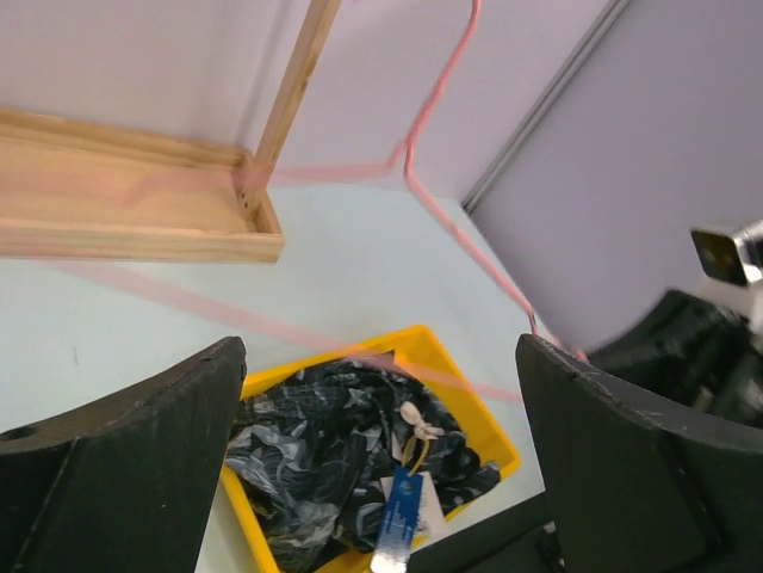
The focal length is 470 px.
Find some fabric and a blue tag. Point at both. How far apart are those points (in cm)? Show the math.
Fabric: at (311, 444), depth ≈ 51.4 cm
Blue tag: at (401, 512), depth ≈ 49.4 cm
Offset in the image plane ≈ 11.8 cm
Depth offset = 51.4 - 49.4 = 2.0 cm
Total distance = sqrt(offset in the image plane^2 + depth offset^2) = sqrt(11.8^2 + 2.0^2) = 12.0 cm
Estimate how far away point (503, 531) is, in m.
0.631
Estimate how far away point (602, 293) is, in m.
0.995
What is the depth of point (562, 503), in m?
0.112
